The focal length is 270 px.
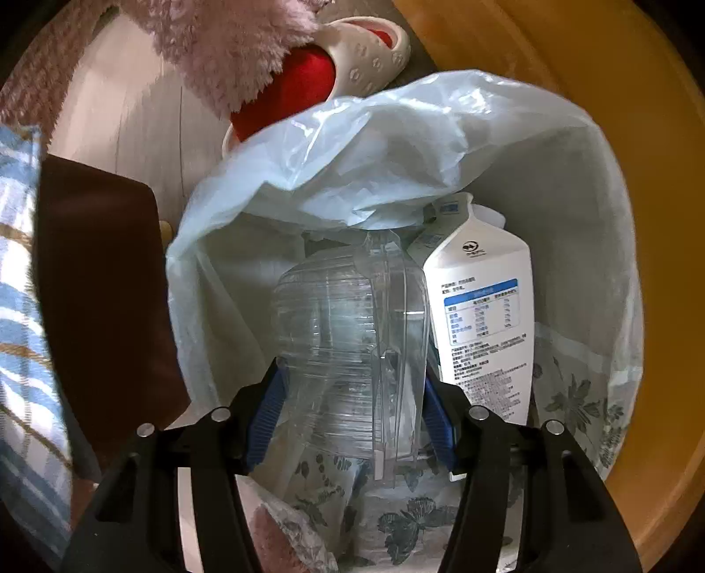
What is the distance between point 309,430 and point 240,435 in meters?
0.046

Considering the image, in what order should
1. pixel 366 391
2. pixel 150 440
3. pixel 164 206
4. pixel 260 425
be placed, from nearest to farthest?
pixel 150 440 → pixel 260 425 → pixel 366 391 → pixel 164 206

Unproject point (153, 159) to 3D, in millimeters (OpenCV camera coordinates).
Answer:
(-264, -178, 261)

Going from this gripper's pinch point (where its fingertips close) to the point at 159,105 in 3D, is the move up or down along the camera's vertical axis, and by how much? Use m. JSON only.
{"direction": "up", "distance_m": 0.312}

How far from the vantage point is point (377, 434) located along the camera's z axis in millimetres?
101

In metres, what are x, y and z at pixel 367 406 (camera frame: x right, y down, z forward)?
(0.007, 0.045, 0.102)

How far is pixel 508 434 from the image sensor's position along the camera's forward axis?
0.212ft

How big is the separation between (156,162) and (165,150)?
2.0cm

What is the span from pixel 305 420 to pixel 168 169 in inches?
13.13

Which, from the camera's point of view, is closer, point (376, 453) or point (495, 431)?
point (495, 431)

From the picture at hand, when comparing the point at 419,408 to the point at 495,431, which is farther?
the point at 419,408

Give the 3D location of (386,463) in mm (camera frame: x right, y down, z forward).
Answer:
(16, 74, 100)

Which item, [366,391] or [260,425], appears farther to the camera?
[366,391]

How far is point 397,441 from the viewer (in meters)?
0.099

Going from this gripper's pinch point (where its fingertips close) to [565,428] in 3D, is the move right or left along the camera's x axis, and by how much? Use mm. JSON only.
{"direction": "right", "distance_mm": 67}

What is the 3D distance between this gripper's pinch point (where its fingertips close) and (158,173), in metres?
0.340

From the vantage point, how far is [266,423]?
0.287ft

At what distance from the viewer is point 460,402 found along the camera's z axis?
0.084 m

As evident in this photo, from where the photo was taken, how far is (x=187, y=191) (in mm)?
261

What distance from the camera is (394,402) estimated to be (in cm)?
9.8

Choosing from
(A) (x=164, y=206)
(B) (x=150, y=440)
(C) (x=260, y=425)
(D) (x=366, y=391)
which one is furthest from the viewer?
(A) (x=164, y=206)

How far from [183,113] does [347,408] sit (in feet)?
1.282

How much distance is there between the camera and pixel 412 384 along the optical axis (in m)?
0.096

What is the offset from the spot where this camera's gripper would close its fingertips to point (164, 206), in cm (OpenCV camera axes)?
(-23.0, -14.3, 13.6)

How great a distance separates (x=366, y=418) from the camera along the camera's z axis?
0.335 ft

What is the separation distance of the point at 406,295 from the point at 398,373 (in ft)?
0.095
